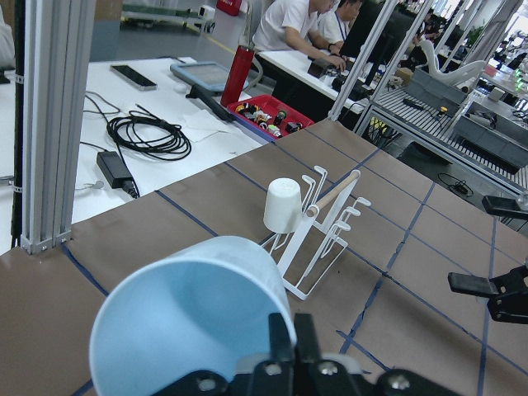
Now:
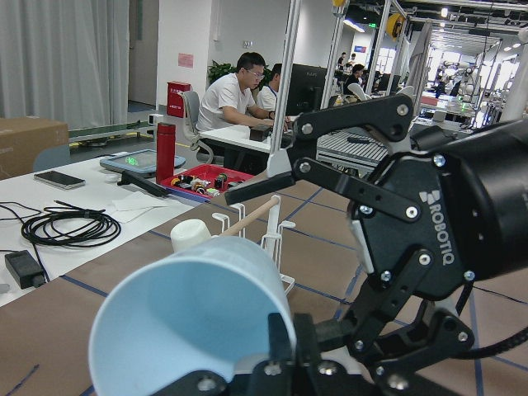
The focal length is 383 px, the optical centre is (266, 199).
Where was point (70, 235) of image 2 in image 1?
[149, 144]
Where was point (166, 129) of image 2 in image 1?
[244, 53]
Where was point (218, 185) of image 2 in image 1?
[277, 121]
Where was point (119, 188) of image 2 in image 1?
[187, 101]
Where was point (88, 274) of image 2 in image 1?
[178, 195]
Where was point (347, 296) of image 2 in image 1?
[388, 270]
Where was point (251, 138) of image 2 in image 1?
[309, 71]
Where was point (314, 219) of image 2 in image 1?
[366, 186]
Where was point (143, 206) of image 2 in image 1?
[209, 128]
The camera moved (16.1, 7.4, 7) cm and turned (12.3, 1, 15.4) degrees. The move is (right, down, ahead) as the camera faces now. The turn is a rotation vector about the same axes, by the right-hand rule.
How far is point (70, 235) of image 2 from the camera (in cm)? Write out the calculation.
Same point in image 1: (149, 144)
Lens distortion: small
Without the rotation = (149, 144) rotated by (-12.3, -1, -15.4) degrees = (142, 260)
Disparity in x = 142 − 70 = 72 px
Pixels from centre = 142 − 266 = -124 px
Depth = (focal length × move right − pixels from centre × move ahead) ÷ disparity = (383 × 16.1 − (-124) × 7) ÷ 72 = (6166.3 − (-868)) ÷ 72 = 7034.3 ÷ 72 = 97.7 cm
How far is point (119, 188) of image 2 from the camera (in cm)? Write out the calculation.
Same point in image 1: (187, 101)
Lens distortion: small
Without the rotation = (187, 101) rotated by (-12.3, -1, -15.4) degrees = (170, 209)
Disparity in x = 170 − 119 = 51 px
Pixels from centre = 170 − 266 = -96 px
Depth = (focal length × move right − pixels from centre × move ahead) ÷ disparity = (383 × 16.1 − (-96) × 7) ÷ 51 = (6166.3 − (-672)) ÷ 51 = 6838.3 ÷ 51 = 134.1 cm
